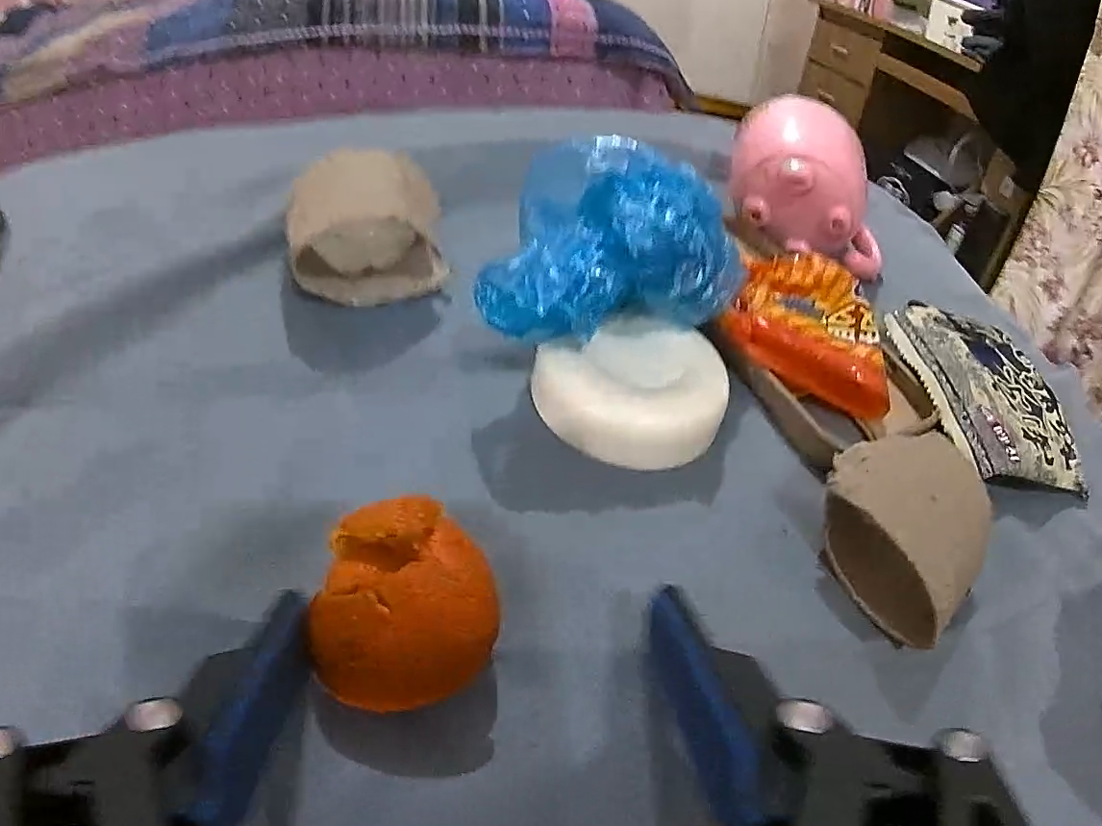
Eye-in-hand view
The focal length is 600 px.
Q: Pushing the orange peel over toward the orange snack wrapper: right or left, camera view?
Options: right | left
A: right
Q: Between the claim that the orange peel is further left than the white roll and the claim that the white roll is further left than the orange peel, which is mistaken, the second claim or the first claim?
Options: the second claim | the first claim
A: the second claim
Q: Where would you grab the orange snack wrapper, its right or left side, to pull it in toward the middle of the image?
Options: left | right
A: left
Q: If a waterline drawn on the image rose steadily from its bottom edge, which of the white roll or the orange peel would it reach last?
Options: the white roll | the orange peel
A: the white roll
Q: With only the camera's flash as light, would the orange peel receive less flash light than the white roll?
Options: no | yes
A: no
